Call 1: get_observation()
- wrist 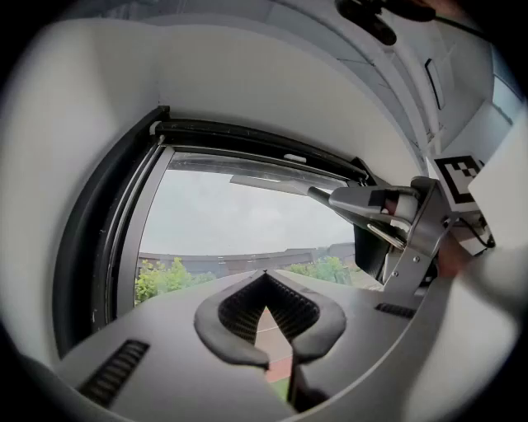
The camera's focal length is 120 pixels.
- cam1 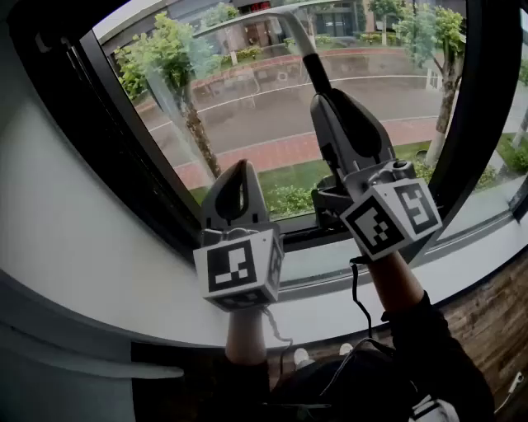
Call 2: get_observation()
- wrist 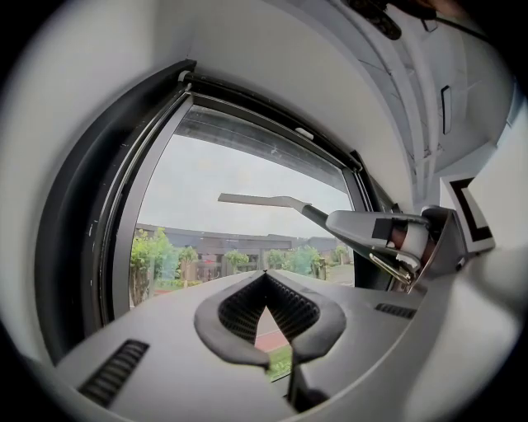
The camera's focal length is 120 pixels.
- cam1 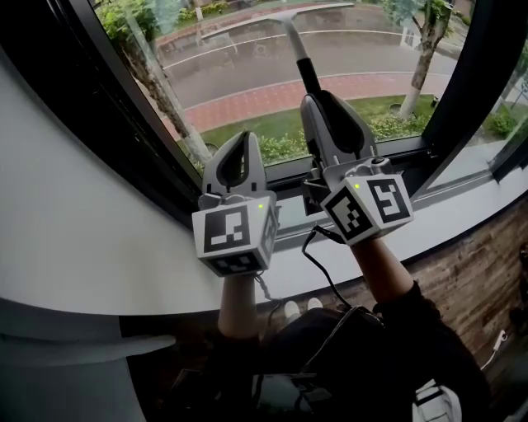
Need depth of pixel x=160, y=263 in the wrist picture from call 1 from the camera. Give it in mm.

about 208 mm

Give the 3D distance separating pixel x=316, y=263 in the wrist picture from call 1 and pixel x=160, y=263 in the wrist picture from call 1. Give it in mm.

about 397 mm

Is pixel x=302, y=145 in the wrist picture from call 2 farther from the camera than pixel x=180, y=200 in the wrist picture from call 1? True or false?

true

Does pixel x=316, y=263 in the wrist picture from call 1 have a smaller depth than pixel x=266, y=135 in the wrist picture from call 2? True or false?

true

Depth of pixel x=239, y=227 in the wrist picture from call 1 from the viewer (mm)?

about 313 mm

